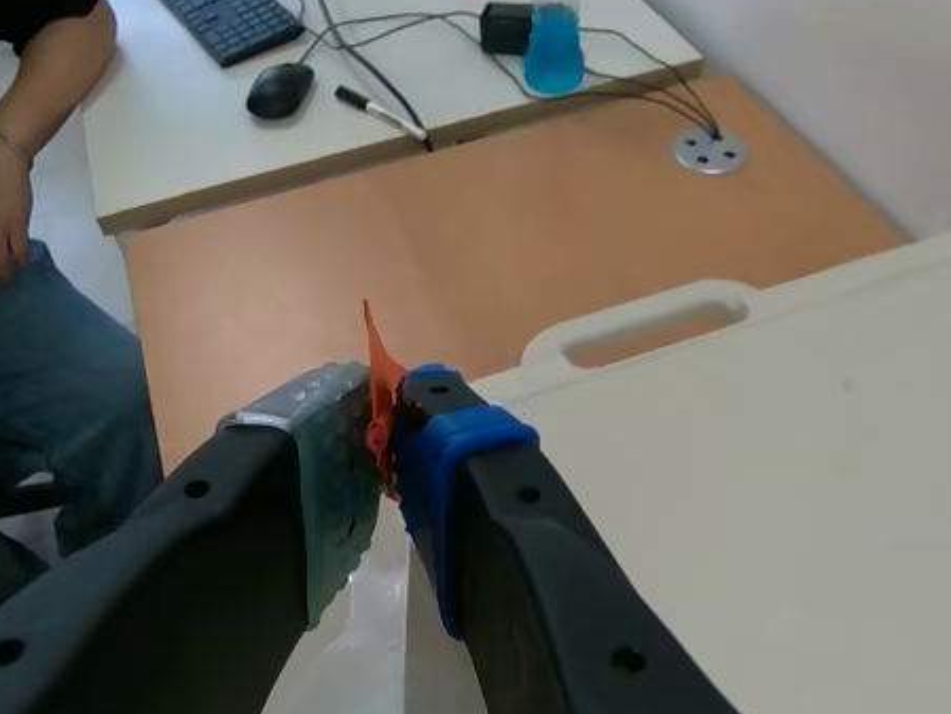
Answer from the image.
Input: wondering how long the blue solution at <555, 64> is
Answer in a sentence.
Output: Tip to tip, the blue solution at <555, 64> measures about 91 mm.
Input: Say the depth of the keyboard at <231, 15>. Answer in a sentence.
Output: From the lens, the keyboard at <231, 15> is about 1024 mm away.
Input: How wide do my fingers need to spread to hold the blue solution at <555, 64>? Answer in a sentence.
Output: The blue solution at <555, 64> is roughly 57 mm across.
